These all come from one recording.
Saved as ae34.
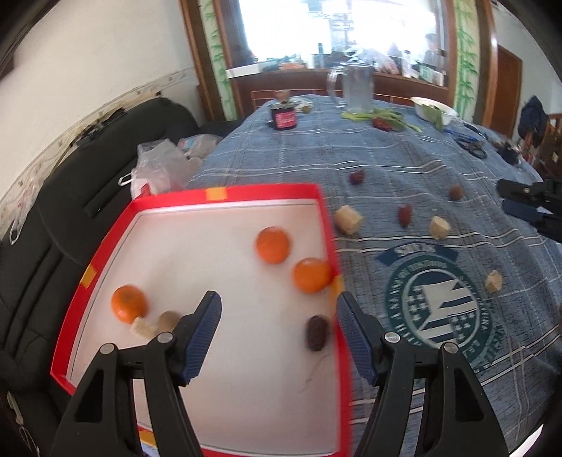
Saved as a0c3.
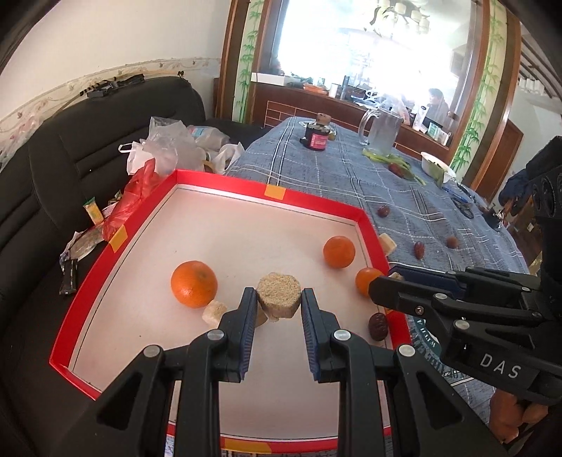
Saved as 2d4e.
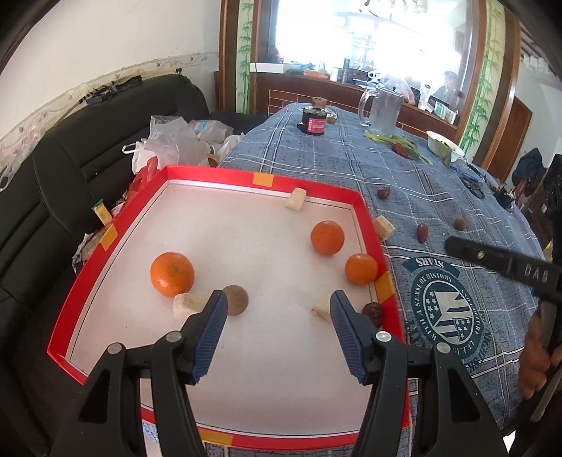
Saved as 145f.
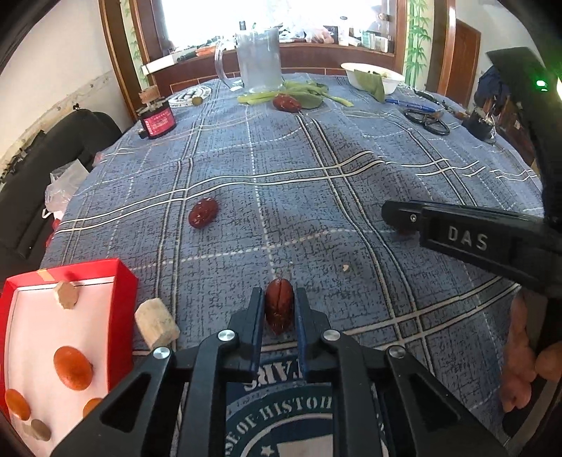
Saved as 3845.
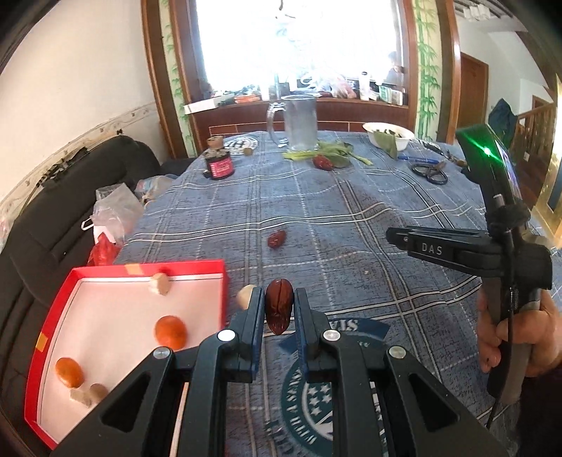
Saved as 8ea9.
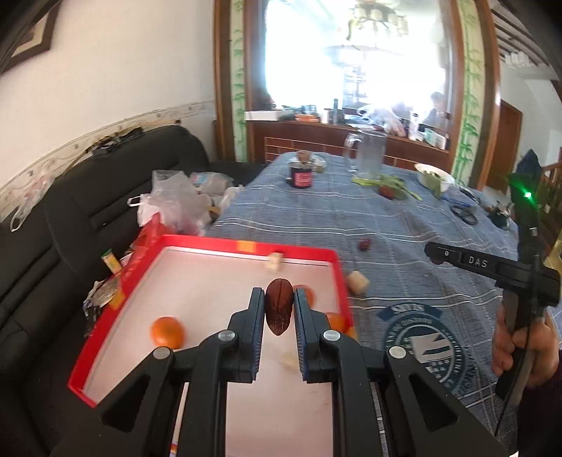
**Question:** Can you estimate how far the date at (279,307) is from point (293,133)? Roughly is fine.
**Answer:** 121 cm

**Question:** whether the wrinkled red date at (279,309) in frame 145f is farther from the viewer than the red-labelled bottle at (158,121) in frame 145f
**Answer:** No

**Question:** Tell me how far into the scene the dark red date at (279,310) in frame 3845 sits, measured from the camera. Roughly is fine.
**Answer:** 11 cm

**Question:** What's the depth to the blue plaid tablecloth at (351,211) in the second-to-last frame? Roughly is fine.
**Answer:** 32 cm

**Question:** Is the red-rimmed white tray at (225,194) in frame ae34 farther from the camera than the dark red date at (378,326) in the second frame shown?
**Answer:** Yes

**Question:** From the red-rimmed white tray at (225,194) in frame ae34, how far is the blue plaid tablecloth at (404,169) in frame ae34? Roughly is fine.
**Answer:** 28 cm

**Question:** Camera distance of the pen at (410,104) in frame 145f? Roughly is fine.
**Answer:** 33 cm

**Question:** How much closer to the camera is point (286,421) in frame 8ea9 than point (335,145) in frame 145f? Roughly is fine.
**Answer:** 7 cm

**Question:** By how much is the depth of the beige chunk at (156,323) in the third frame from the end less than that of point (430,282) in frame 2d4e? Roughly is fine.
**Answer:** 10 cm

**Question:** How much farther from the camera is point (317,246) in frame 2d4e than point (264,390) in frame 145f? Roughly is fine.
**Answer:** 10 cm

